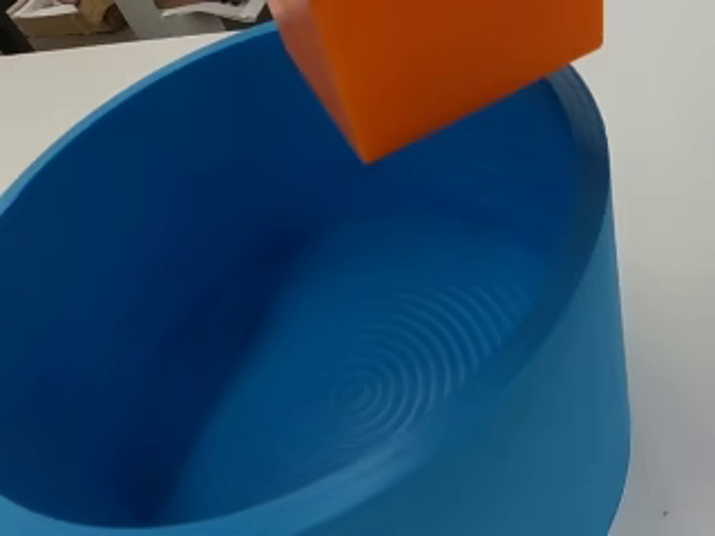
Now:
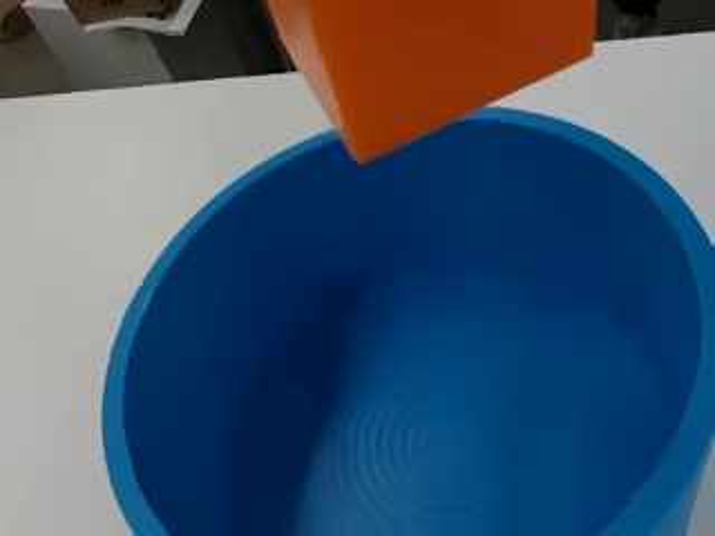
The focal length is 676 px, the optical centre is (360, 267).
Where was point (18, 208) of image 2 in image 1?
[19, 148]
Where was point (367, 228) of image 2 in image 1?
[302, 151]
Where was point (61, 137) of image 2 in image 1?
[73, 84]
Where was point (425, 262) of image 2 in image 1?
[372, 197]
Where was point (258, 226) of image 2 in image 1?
[167, 132]
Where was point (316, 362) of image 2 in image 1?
[243, 298]
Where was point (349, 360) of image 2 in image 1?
[281, 300]
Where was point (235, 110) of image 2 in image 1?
hidden
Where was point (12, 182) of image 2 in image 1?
[20, 124]
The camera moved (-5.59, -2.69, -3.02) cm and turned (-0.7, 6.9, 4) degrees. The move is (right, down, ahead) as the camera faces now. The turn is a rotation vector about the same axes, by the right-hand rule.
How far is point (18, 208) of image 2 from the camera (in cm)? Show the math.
In image 1: (19, 148)
Lens distortion: small
Corrected for the turn = (19, 148) rotated by (0.7, -6.9, -4) degrees = (-100, 159)
Shift in x = -100 - 18 = -118 px
Pixels from centre = -100 - 360 = -460 px
Depth = (focal length · move right - pixels from centre · move ahead) / shift = (676 · (-5.59) - (-460) · (-3.02)) / (-118) = (-3778.84 - 1389.2) / (-118) = -5168.04 / (-118) = 43.8 cm
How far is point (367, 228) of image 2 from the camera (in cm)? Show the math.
In image 1: (302, 151)
Lens distortion: small
Corrected for the turn = (302, 151) rotated by (0.7, -6.9, -4) degrees = (210, 148)
Shift in x = 210 - 367 = -157 px
Pixels from centre = 210 - 360 = -150 px
Depth = (focal length · move right - pixels from centre · move ahead) / shift = (676 · (-5.59) - (-150) · (-3.02)) / (-157) = (-3778.84 - 453) / (-157) = -4231.84 / (-157) = 27.0 cm
